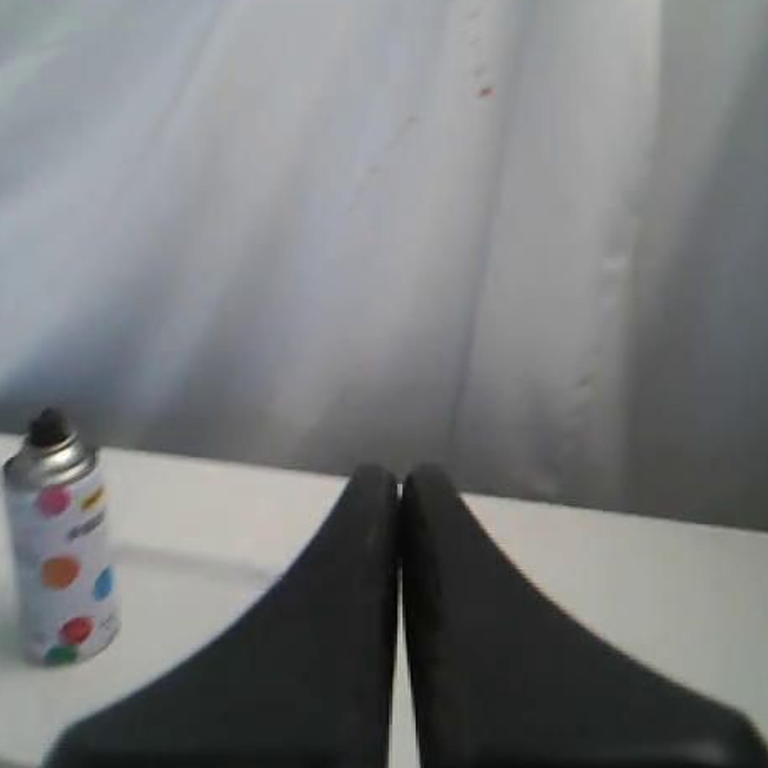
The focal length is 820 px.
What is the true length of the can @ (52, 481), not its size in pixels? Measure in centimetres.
Around 16.8 centimetres, longest side.
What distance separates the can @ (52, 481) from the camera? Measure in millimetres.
About 491 millimetres from the camera.
